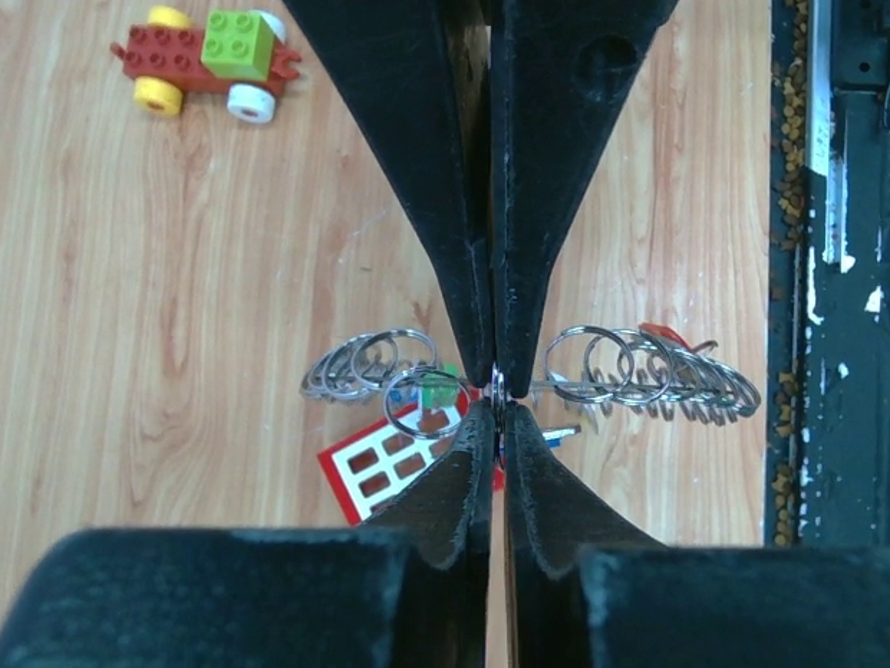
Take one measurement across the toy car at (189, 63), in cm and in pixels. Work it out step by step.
Physical size ≈ 10.8 cm
Edges: (122, 60), (295, 68)
Size in the image = √((295 - 122)² + (68 - 60)²) = 173 px
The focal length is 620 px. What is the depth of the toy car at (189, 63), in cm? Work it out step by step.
Distance = focal length × physical size / size in the image = 620 × 10.8 / 173 = 38.7 cm
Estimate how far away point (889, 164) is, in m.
0.363
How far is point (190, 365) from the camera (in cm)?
38.7
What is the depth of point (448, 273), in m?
0.110
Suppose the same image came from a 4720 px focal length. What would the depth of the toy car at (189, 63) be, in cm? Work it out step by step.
Distance = focal length × physical size / size in the image = 4720 × 10.8 / 173 = 294.7 cm
